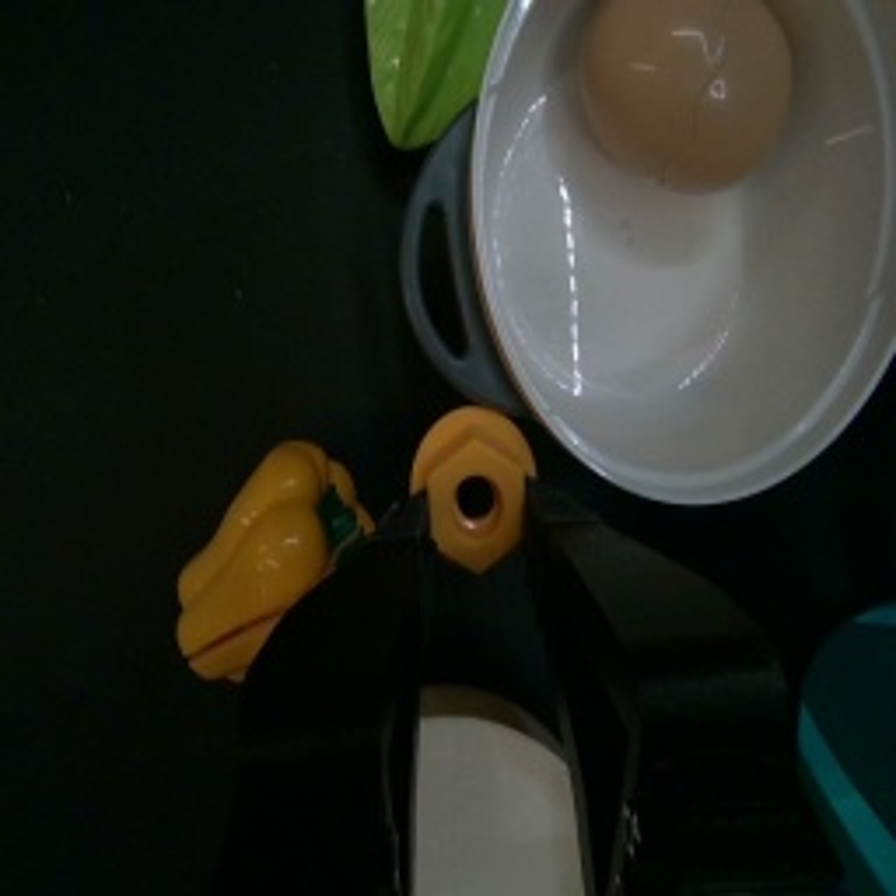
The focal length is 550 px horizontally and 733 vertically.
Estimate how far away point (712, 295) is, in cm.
19.0
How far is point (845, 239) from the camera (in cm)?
15.4
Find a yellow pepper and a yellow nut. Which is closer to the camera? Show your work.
Yellow pepper: at (288, 526), depth ~ 15.4 cm
Yellow nut: at (474, 463), depth ~ 12.9 cm
Comparison: 12.9 < 15.4
Closer: yellow nut
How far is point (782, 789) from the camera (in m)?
0.07
